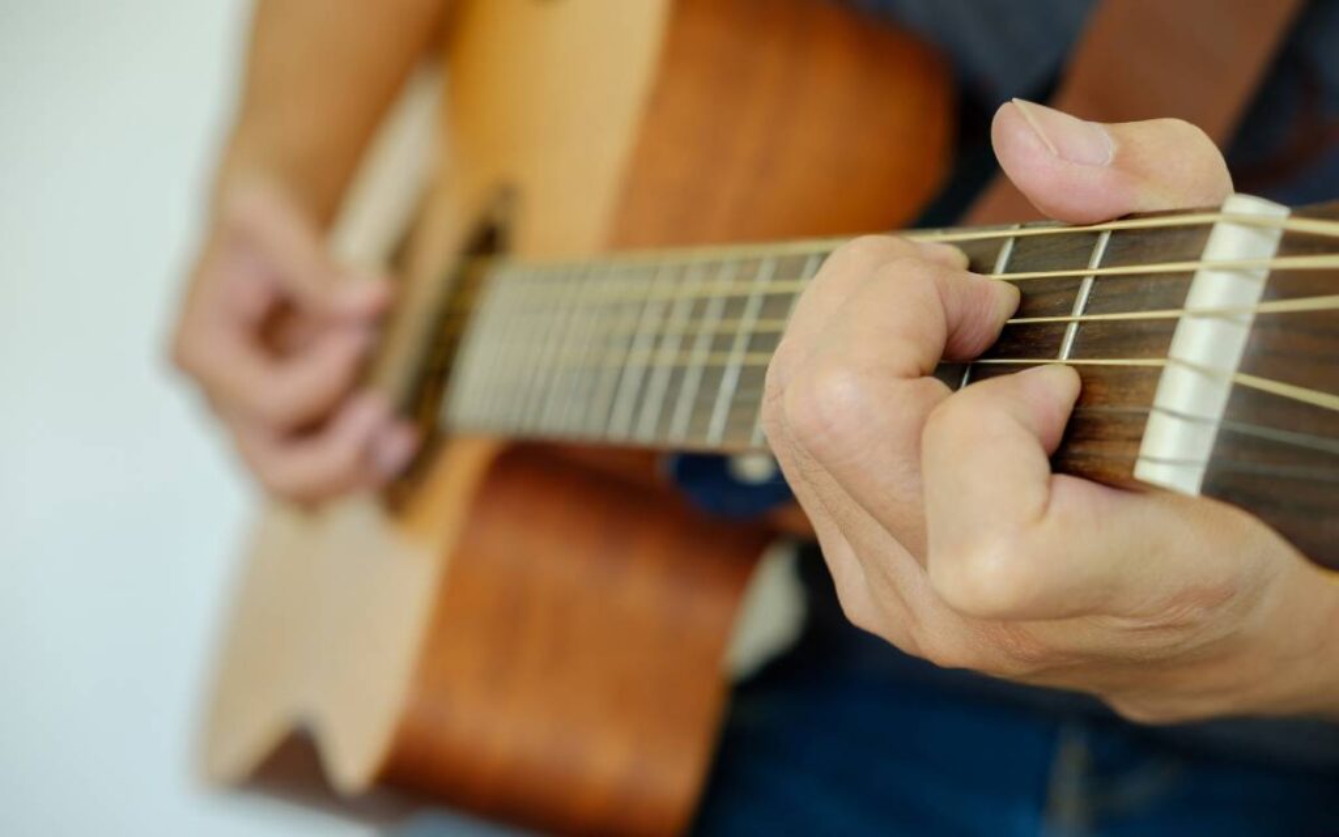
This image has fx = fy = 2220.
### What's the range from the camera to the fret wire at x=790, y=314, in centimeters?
60.0

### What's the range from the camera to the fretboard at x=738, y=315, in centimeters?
63.7

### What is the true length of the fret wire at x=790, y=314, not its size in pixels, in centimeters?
5.4

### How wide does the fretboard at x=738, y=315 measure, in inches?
2.3

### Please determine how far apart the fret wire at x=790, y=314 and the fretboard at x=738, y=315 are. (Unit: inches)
1.5

